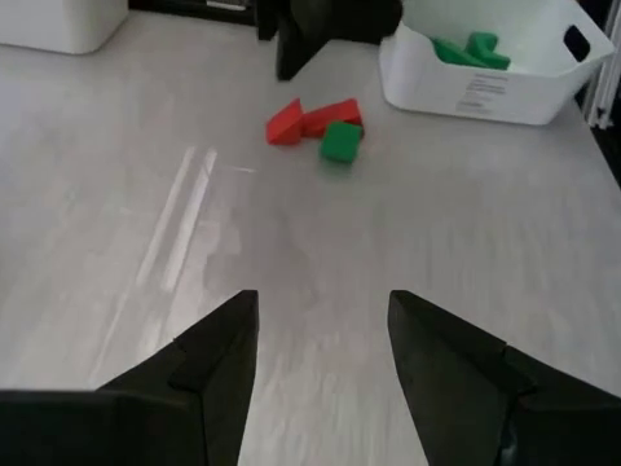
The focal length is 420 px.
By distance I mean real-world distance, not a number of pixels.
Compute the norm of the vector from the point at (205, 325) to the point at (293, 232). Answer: 24.4 cm.
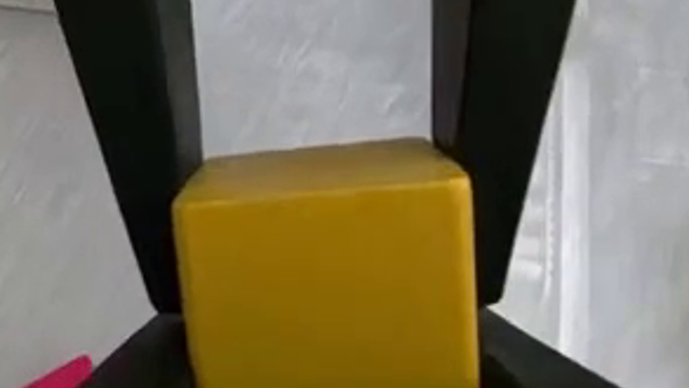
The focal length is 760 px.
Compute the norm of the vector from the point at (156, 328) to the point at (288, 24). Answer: 32.7 cm.
